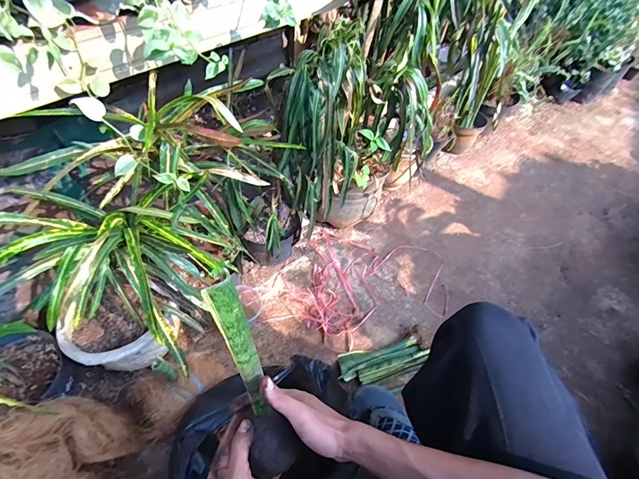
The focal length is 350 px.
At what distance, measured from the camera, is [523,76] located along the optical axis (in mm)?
1353

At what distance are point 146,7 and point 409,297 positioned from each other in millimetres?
800

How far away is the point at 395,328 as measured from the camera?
0.87 m

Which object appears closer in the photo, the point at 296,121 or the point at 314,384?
the point at 314,384

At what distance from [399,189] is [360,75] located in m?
0.56

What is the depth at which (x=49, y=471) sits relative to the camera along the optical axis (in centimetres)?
50.3

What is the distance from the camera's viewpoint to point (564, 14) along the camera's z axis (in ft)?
4.63

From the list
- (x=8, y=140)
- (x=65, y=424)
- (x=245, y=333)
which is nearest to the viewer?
(x=245, y=333)

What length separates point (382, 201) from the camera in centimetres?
115.3

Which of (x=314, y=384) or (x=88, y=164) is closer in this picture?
(x=314, y=384)

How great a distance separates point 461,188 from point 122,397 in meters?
1.11

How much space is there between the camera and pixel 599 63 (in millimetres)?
1476

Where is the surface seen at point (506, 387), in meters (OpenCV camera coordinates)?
(0.193, 0.152, 0.363)

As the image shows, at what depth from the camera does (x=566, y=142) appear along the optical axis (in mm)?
1432

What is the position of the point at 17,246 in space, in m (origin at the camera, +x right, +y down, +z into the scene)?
(-0.419, 0.010, 0.491)

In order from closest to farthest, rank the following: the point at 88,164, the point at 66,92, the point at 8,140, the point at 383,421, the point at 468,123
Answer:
the point at 66,92 < the point at 383,421 < the point at 8,140 < the point at 88,164 < the point at 468,123

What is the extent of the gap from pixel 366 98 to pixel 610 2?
52.94 inches

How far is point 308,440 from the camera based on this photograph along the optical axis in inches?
14.43

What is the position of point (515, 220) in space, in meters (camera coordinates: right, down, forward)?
(0.641, -0.062, 1.155)

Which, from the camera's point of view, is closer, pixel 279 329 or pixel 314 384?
pixel 314 384

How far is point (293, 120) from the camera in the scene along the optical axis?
2.132ft

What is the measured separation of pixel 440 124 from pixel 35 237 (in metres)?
1.12

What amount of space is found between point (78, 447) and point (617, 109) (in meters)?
2.22
